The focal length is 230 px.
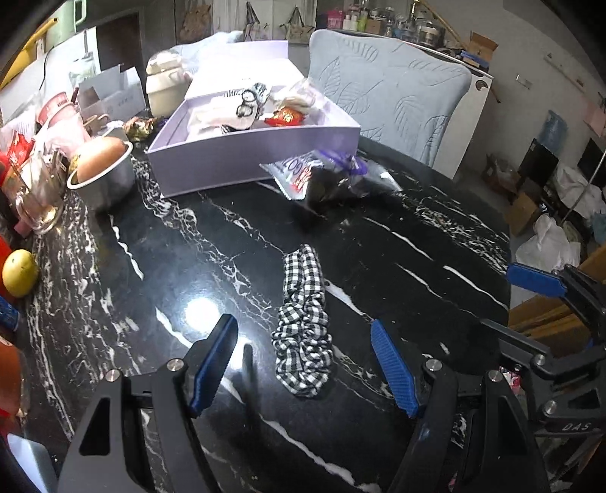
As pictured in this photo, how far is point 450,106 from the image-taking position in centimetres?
37.6

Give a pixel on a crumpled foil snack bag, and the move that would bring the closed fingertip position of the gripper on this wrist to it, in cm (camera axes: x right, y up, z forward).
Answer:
(329, 178), offset (2.4, 10.2, 5.9)

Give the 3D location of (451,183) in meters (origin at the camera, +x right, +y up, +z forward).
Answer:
(0.214, 0.105, 0.272)

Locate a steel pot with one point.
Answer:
(102, 175)

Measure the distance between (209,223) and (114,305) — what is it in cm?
11.3

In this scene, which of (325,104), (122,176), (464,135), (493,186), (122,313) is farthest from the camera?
(493,186)

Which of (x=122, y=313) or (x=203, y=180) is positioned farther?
(x=203, y=180)

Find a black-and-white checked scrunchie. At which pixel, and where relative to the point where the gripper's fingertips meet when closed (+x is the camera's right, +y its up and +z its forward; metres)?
(303, 322), offset (0.001, -0.001, -0.009)

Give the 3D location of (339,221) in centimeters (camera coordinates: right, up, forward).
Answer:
(3.3, 3.1, 20.5)

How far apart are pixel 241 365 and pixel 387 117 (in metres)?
0.59

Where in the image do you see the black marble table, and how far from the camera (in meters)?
(189, 265), 0.169 meters

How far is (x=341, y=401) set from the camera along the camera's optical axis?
11.8 centimetres

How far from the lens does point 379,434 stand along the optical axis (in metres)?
0.10

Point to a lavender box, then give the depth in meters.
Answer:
[250,156], 0.211 meters

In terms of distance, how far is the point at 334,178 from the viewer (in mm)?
192

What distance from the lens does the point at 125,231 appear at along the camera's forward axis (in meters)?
0.19

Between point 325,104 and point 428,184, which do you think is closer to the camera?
point 428,184

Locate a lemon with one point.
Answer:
(19, 273)

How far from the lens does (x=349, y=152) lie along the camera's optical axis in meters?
0.23

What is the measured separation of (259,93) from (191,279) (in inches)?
10.46

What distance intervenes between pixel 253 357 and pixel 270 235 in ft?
0.33

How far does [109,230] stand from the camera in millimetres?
189

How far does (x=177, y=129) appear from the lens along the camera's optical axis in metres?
0.26
